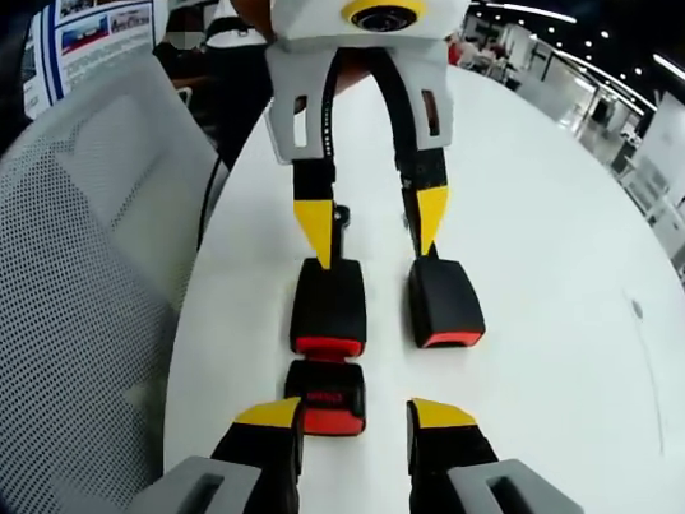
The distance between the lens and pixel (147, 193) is 19.8 centimeters.
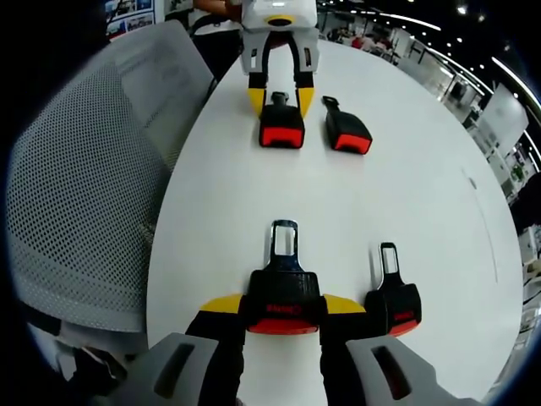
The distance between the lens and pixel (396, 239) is 16.5 centimeters.
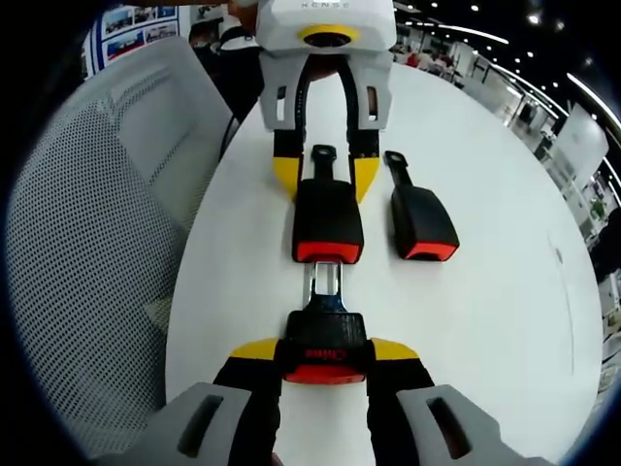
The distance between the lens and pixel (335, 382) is 10.7 centimeters.
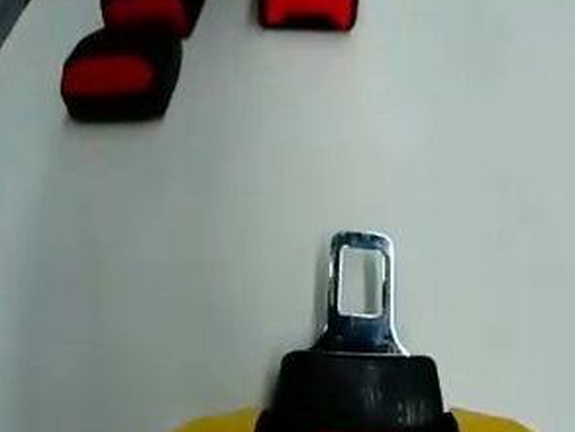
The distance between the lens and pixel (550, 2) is 24.1 centimeters.
